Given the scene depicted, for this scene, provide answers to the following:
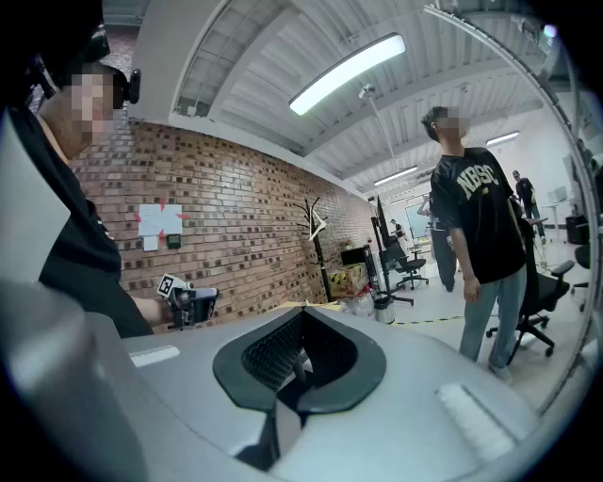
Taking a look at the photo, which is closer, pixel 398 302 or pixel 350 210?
pixel 398 302

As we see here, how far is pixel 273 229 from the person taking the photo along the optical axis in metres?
1.35

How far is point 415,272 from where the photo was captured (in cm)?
221.7

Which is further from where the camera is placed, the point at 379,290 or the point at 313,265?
the point at 379,290

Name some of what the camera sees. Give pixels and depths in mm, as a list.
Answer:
- rack [317,239]: 1387 mm

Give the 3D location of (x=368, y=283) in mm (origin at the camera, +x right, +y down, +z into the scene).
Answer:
(907, 619, 1843)

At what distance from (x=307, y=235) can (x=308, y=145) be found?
1.50 m

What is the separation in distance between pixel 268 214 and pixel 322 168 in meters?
1.84

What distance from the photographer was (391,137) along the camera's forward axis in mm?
2137

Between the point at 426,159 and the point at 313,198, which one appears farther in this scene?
the point at 426,159

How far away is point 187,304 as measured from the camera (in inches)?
11.45

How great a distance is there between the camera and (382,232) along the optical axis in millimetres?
1815

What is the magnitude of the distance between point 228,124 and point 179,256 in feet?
5.15

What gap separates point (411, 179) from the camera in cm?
354.9

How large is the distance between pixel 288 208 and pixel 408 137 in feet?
9.54

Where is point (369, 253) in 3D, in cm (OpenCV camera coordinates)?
(103.0, 22.0, 210.6)

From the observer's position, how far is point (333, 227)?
2190 millimetres

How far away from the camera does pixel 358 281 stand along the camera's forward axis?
162.5 centimetres
